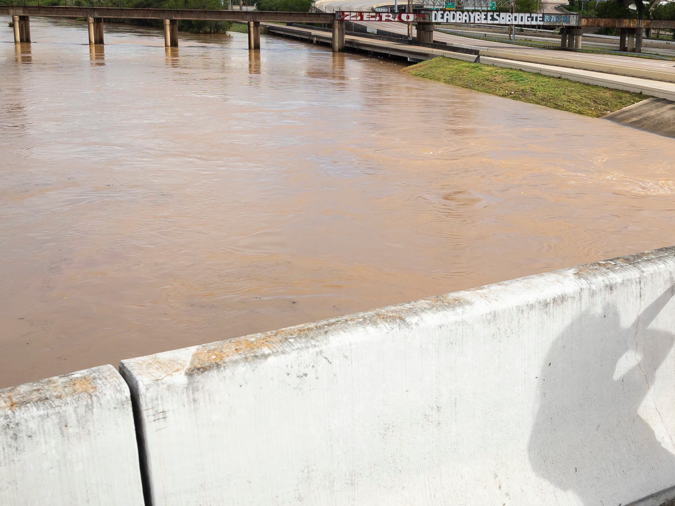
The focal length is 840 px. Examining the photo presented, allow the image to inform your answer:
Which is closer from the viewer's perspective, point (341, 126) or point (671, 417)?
point (671, 417)

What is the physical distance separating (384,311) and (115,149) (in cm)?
2206

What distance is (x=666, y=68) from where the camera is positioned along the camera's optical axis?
1662 inches

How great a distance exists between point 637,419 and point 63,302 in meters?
9.10

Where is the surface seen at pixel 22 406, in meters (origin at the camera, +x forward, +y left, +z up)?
(2.75, 0.94, -0.46)

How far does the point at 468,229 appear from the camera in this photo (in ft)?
50.3

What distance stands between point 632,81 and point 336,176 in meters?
18.0

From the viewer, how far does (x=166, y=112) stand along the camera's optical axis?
109 ft

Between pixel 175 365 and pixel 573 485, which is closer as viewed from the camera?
pixel 175 365

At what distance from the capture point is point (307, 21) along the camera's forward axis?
68057mm

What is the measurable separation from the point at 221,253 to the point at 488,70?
112ft

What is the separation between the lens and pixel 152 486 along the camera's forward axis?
9.53 ft

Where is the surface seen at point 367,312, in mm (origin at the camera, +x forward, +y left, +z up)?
(3222, -120, -222)

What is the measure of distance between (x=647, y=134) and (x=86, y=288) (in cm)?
2089

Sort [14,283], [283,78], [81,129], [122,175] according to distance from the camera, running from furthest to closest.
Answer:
[283,78] → [81,129] → [122,175] → [14,283]

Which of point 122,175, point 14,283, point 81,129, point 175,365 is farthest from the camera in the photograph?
point 81,129

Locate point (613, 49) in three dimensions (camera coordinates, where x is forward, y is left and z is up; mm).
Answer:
(65754, -22517, 16624)

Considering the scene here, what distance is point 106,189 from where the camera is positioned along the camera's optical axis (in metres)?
18.9

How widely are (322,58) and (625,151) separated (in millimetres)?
47537

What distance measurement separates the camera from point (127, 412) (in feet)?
9.29

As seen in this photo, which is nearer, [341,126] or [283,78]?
[341,126]

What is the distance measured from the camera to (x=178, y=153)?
23830 mm

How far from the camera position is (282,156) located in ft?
76.7
